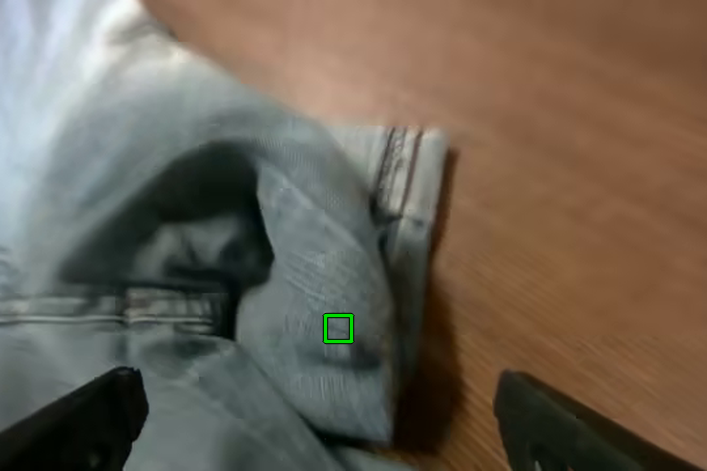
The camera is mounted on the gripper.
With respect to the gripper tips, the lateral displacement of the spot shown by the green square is 0.5 cm right.
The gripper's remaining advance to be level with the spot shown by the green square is 3.8 cm.
